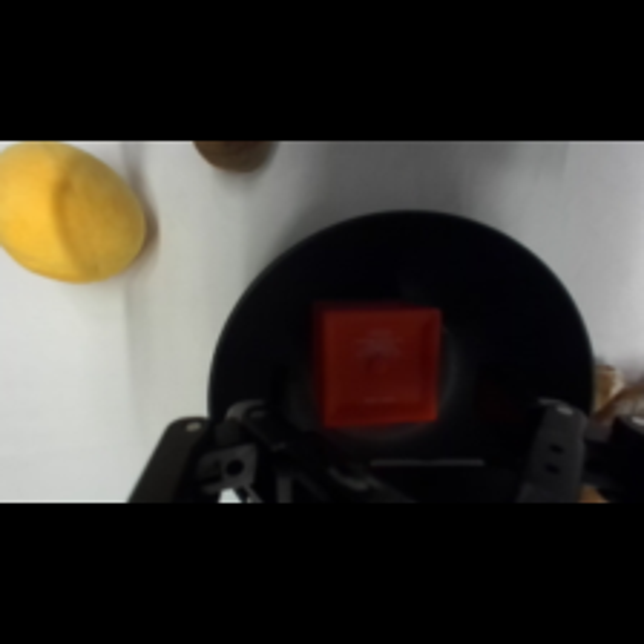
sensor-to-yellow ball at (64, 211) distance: 14.9 cm
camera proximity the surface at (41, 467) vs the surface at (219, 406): the surface at (219, 406)
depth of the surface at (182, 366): 21.6 cm
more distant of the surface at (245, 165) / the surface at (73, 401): the surface at (73, 401)
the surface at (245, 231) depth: 20.2 cm
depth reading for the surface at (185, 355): 21.5 cm
